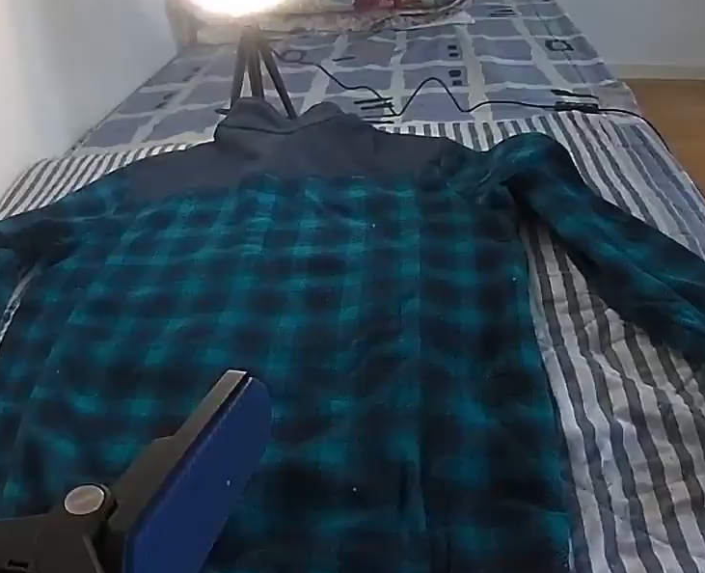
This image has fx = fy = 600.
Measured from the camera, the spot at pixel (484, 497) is 36cm away.
